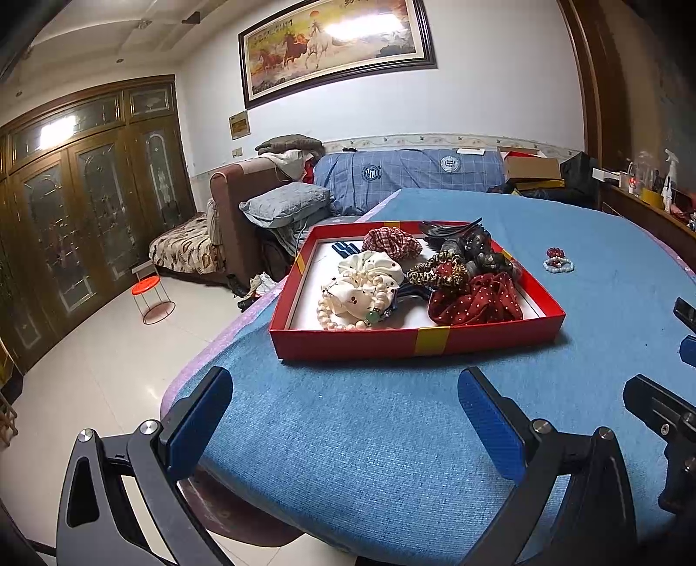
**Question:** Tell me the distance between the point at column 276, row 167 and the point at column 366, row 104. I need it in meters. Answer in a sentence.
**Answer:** That's roughly 0.94 meters.

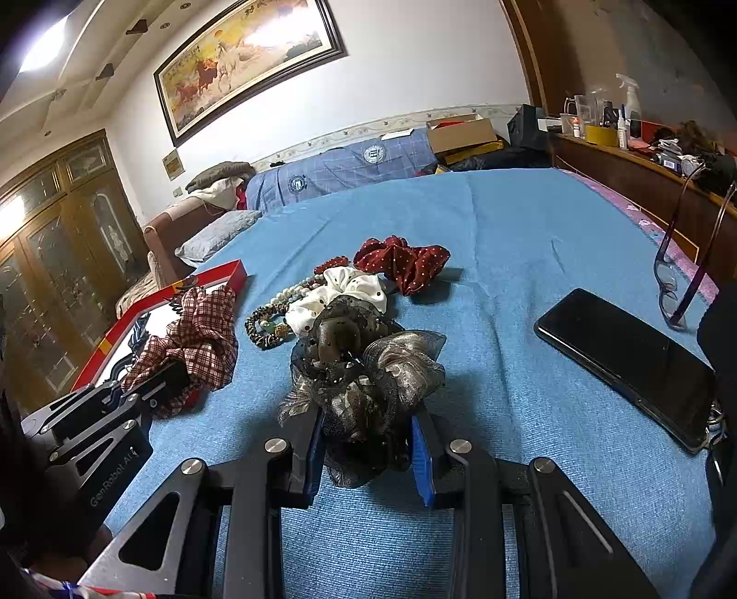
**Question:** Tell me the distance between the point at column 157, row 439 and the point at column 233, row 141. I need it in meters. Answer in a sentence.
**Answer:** That's roughly 2.66 meters.

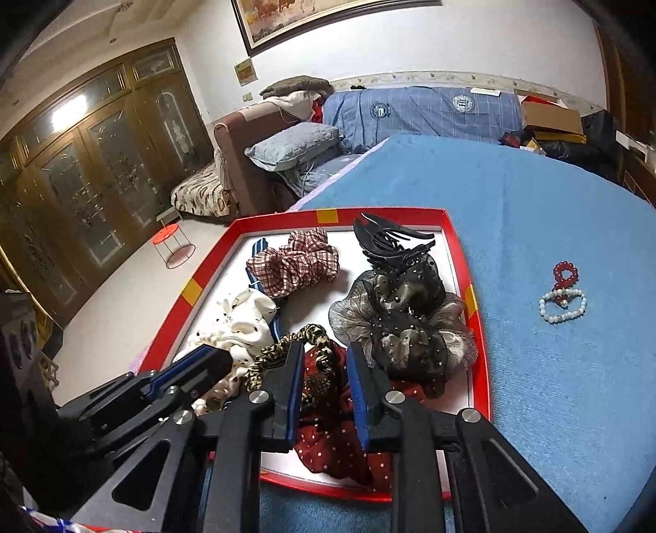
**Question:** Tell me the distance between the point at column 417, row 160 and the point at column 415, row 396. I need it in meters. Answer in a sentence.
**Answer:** That's roughly 0.44 meters.

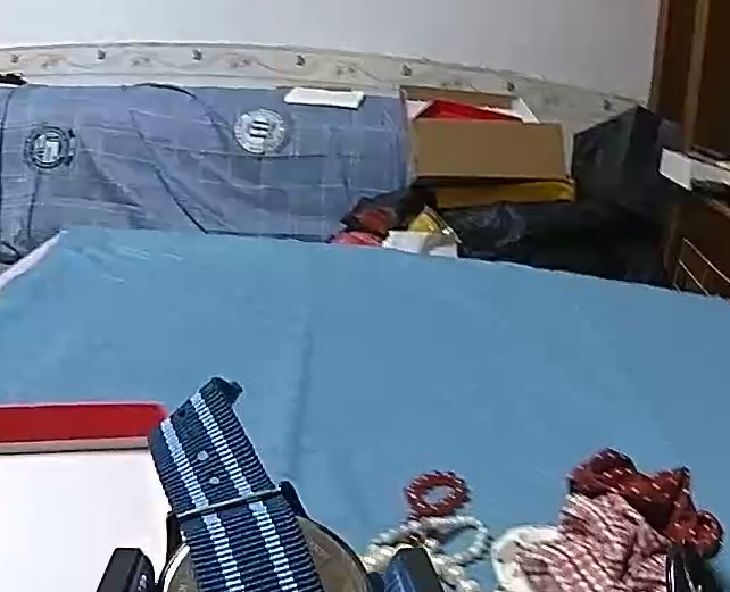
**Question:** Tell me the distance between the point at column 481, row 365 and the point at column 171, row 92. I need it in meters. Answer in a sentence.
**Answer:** That's roughly 1.59 meters.

